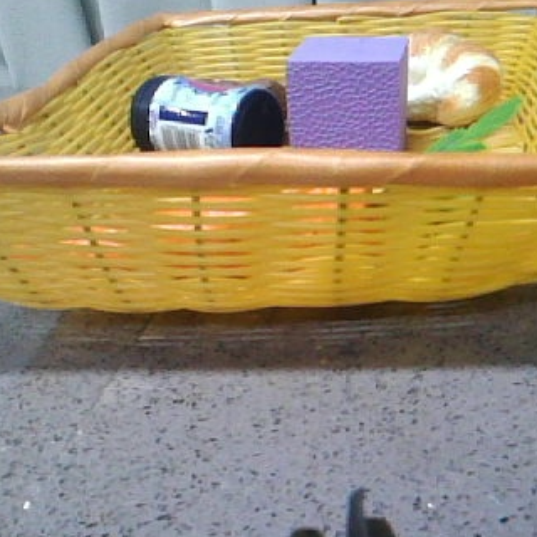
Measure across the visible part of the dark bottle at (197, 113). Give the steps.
True size ≈ 8.7 cm
Opposite edges: (131, 113), (284, 113)
Size in pixels = 284 − 131 = 153 px
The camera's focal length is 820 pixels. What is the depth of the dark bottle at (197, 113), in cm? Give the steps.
Depth = focal length × true size ÷ size in pixels = 820 × 8.7 ÷ 153 = 46.6 cm
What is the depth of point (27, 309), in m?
0.353
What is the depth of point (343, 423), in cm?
26.6
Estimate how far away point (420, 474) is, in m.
0.242
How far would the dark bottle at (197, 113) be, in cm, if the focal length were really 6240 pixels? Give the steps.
Depth = focal length × true size ÷ size in pixels = 6240 × 8.7 ÷ 153 = 354.8 cm
